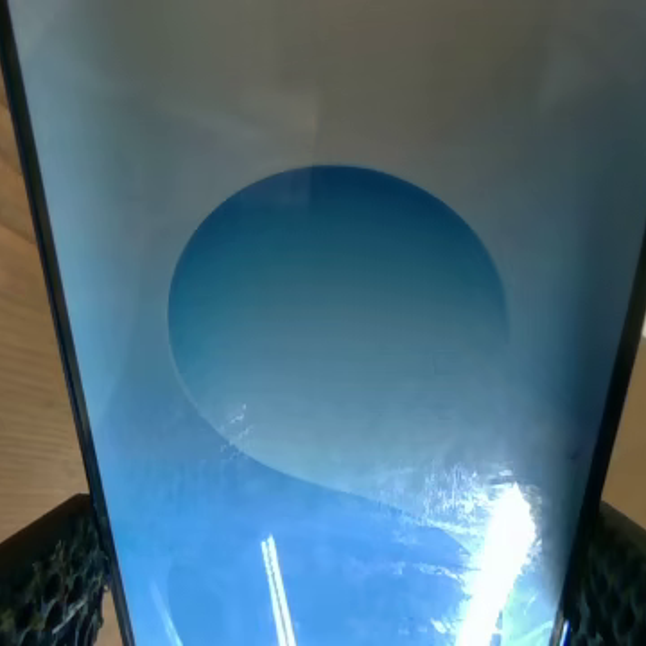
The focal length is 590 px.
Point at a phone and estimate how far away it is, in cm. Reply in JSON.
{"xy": [350, 182], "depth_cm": 6.9}
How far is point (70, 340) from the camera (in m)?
0.079
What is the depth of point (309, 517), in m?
0.087
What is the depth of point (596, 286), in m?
0.071
